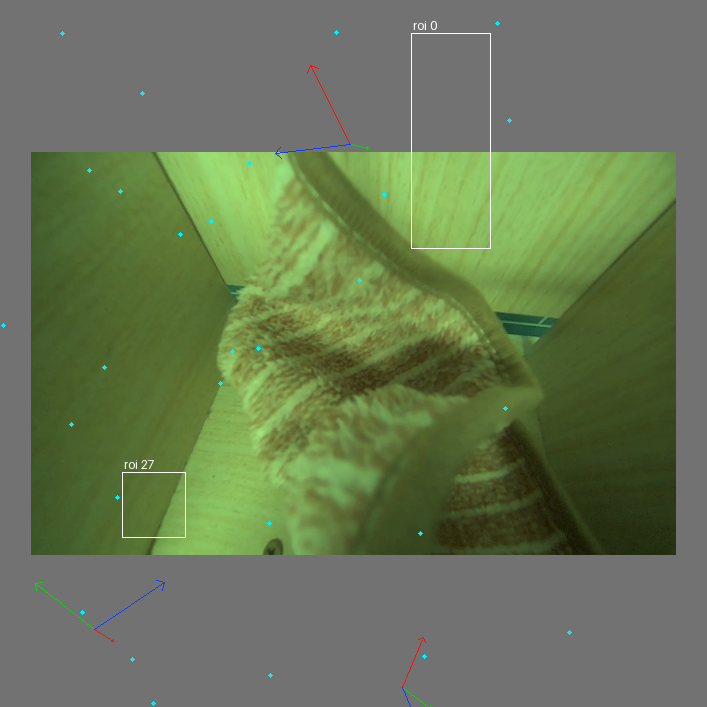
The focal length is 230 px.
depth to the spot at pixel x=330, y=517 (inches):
2.2
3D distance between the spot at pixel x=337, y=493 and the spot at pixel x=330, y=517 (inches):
0.3
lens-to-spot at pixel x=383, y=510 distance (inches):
2.9
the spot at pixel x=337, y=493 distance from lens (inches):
2.2
